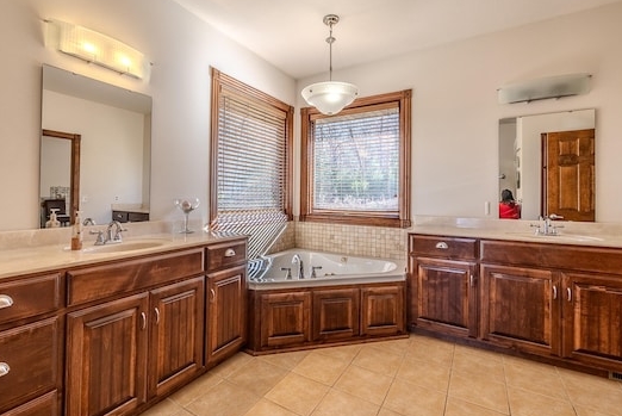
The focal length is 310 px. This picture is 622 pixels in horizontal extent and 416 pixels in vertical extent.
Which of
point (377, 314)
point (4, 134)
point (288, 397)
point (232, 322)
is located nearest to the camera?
point (4, 134)

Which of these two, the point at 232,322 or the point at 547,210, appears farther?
the point at 547,210

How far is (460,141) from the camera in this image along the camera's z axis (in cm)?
314

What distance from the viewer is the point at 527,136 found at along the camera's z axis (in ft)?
9.51

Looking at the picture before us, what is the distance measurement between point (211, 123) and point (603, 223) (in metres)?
3.39

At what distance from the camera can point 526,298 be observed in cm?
248

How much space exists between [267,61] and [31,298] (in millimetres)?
3083

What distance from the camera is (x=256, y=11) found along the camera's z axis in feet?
8.20

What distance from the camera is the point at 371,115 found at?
3586 millimetres

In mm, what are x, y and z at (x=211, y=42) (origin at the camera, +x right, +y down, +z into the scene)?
(-918, -1521, 2731)

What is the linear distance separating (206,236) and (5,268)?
121 cm

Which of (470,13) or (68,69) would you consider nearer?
(68,69)

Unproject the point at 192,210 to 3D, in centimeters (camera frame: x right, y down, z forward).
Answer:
(-101, 2, 260)

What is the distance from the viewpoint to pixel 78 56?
5.90ft

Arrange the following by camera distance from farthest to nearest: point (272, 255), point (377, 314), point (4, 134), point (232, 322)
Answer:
point (272, 255) > point (377, 314) > point (232, 322) > point (4, 134)

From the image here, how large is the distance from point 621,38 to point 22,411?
4445mm

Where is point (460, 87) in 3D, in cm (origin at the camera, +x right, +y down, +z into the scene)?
(147, -120, 312)

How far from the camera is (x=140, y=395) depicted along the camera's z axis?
1.71m

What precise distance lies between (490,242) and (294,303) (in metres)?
1.64

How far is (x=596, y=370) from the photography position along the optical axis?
2339 mm

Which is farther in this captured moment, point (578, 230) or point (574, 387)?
point (578, 230)

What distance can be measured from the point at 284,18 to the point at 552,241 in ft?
8.96

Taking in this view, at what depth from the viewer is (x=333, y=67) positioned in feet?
11.9
